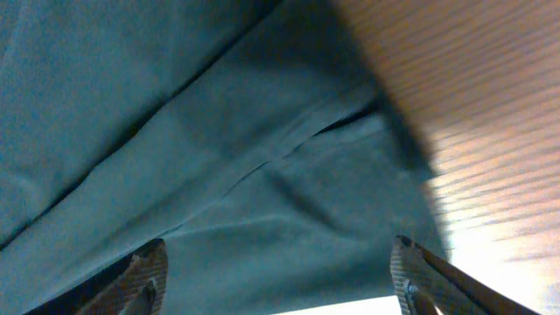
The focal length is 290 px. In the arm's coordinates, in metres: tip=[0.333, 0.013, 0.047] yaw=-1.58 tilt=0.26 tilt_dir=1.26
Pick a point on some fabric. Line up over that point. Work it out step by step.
Fabric: at (261, 174)
Spot straight below the gripper: (305, 185)
Gap right in the picture ≈ -0.024 m
Gap up in the picture ≈ 0.004 m
Picture right, in the arm's axes = (cos(yaw), sin(yaw)) = (cos(-1.58), sin(-1.58)) = (-0.009, -1.000)
Picture up, in the arm's axes = (-sin(yaw), cos(yaw)) = (1.000, -0.009)
Move = gap right × picture right + gap up × picture up = -0.024 × (-0.009, -1.000) + 0.004 × (1.000, -0.009) = (0.004, 0.024) m
New position = tip + move = (0.333, 0.013) + (0.004, 0.024) = (0.337, 0.037) m
Distance to move = √(0.004² + 0.024²) = 0.024 m
Lined up to begin with (within 0.02 m)? 0.024 ≥ 0.02, so no
